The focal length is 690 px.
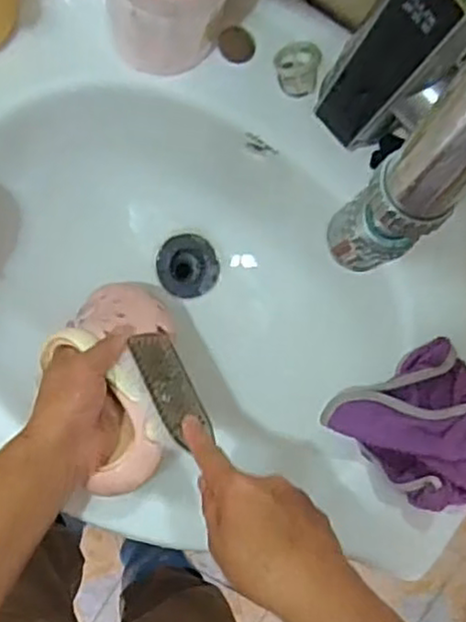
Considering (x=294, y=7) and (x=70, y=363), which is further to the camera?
(x=294, y=7)

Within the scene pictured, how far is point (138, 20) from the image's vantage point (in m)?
0.49

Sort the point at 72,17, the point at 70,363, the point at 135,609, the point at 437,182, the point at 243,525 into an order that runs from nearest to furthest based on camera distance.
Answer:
the point at 437,182
the point at 243,525
the point at 70,363
the point at 72,17
the point at 135,609

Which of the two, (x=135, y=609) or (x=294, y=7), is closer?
(x=294, y=7)

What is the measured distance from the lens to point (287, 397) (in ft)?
2.09

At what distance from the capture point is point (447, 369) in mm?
561

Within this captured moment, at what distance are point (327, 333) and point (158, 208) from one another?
0.19 metres

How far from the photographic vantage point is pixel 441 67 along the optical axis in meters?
0.45

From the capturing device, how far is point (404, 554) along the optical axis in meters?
0.57

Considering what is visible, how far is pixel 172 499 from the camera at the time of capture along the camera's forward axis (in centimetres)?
55.4

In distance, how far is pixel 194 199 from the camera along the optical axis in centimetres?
66.7

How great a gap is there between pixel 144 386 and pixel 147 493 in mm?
96

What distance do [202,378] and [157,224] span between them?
0.15 metres

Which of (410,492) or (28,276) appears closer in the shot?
(410,492)

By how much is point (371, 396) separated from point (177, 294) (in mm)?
221

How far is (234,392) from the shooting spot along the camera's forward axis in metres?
0.65

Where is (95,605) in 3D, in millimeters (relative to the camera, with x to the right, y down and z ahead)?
(-269, 579, 1253)

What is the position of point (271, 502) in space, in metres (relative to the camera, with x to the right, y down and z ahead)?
(0.023, 0.116, 0.404)

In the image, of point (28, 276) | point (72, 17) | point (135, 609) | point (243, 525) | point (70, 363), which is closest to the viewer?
point (243, 525)

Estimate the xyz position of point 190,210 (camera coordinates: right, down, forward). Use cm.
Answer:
(-4.3, -8.7, 67.0)

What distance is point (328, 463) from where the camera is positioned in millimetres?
585

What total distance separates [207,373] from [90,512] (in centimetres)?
18.7

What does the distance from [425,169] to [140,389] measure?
0.36 meters
